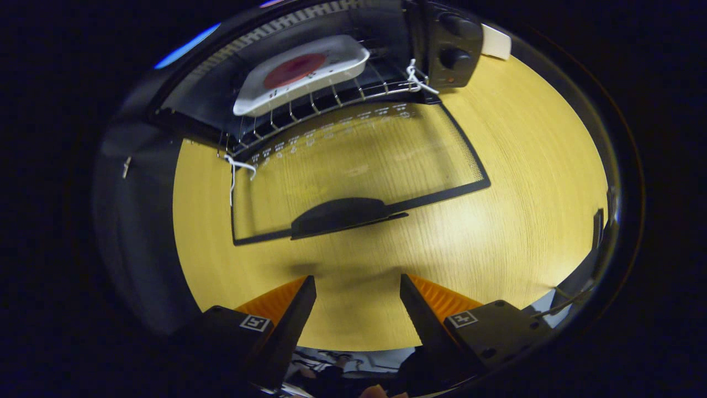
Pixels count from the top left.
- Depth estimate for the surface at column 384, row 173, please. Reply in plain English.
- Maybe 18.3 centimetres.
- Could you figure out which of the surface at column 220, row 164 and the surface at column 473, row 241 is farther away? Reply in plain English.
- The surface at column 220, row 164 is deeper.
- Depth estimate for the surface at column 370, row 325, please. Reply in plain English.
- 16.7 centimetres from the camera.
- quick q: the surface at column 490, row 174 under 7.5 centimetres from the cam? Answer yes or no.
- no
- Who is nearer to the camera, the surface at column 468, row 307 or the surface at column 241, row 184? Reply in plain English.
- The surface at column 468, row 307 is closest.
- Not the pixel distance, the real one: how far is the surface at column 473, row 241 from the surface at column 220, row 164? Reply in plain English.
- My estimate is 39.6 centimetres.
